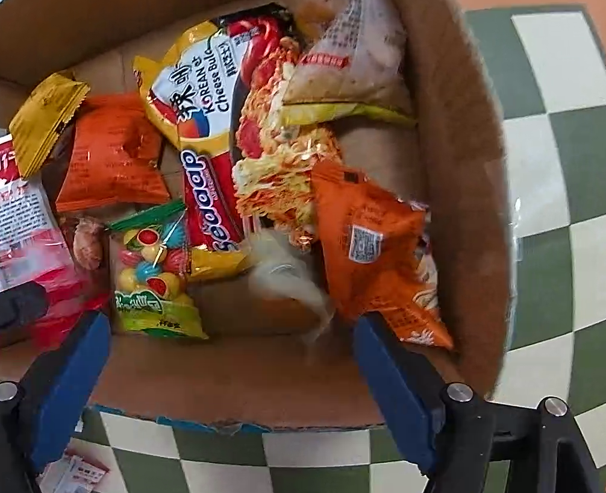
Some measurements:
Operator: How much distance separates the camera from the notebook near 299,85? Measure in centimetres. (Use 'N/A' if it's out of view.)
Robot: N/A
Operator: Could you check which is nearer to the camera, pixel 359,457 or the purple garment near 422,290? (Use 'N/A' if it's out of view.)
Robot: N/A
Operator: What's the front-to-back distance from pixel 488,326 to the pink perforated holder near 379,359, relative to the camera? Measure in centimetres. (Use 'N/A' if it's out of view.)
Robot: N/A
